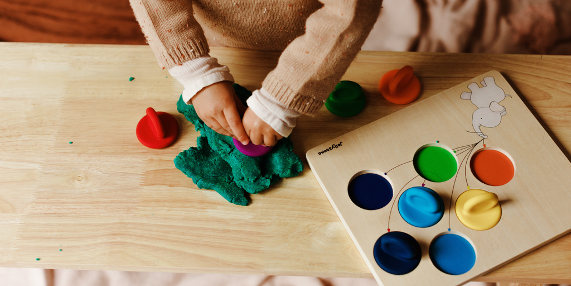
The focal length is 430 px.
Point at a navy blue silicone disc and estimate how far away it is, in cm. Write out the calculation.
Location: (397, 253)
Edges: (374, 247), (420, 258)
Size in the image = √((420 - 374)² + (258 - 247)²) = 47 px
Physical size ≈ 5.9 cm
Depth = focal length × physical size / size in the image = 430 × 5.9 / 47 = 54.0 cm
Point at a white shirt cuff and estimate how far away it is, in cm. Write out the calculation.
Location: (199, 75)
Edges: (176, 79), (229, 68)
Size in the image = √((229 - 176)² + (79 - 68)²) = 54 px
Physical size ≈ 7.4 cm
Depth = focal length × physical size / size in the image = 430 × 7.4 / 54 = 58.9 cm
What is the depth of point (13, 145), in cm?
66.7
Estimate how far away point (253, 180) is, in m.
0.605
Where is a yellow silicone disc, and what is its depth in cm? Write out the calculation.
Location: (478, 209)
Edges: (456, 201), (501, 217)
Size in the image = √((501 - 456)² + (217 - 201)²) = 48 px
Physical size ≈ 6.1 cm
Depth = focal length × physical size / size in the image = 430 × 6.1 / 48 = 54.6 cm
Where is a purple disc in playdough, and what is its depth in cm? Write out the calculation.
Location: (252, 148)
Edges: (234, 145), (270, 150)
Size in the image = √((270 - 234)² + (150 - 145)²) = 36 px
Physical size ≈ 5.2 cm
Depth = focal length × physical size / size in the image = 430 × 5.2 / 36 = 62.1 cm
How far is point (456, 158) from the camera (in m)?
0.606
